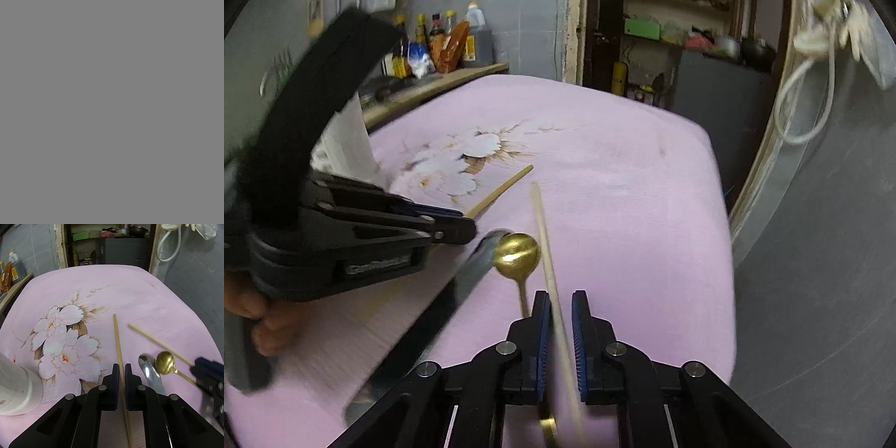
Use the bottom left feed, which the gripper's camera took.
which is deeper the silver spoon at (147, 369) or the wooden chopstick at (118, 344)
Tell me briefly.
The wooden chopstick is the more distant one.
nearer the camera? the pink floral cloth at (137, 296) or the spot at pixel (168, 320)
Tell me briefly.
the spot at pixel (168, 320)
Can you tell me which is farther away, the spot at pixel (193, 376) or the spot at pixel (176, 277)? Tell me briefly.
It's the spot at pixel (176, 277).
which is deeper the spot at pixel (85, 344) or the spot at pixel (181, 389)
Tell me briefly.
The more distant is the spot at pixel (85, 344).
